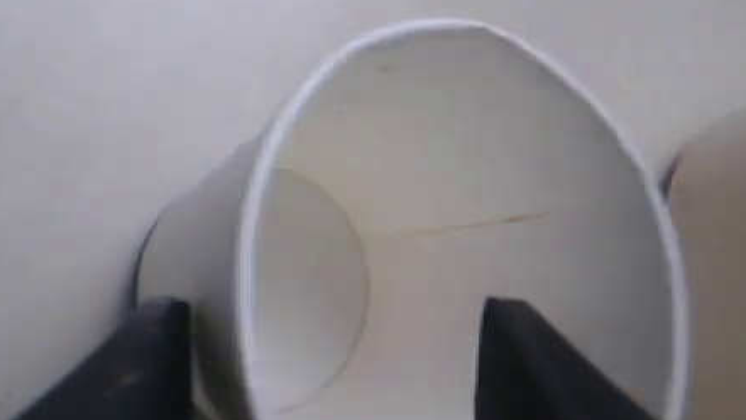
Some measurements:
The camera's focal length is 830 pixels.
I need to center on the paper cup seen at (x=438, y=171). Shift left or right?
right
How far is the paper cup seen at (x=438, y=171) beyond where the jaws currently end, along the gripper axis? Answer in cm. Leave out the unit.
4.6
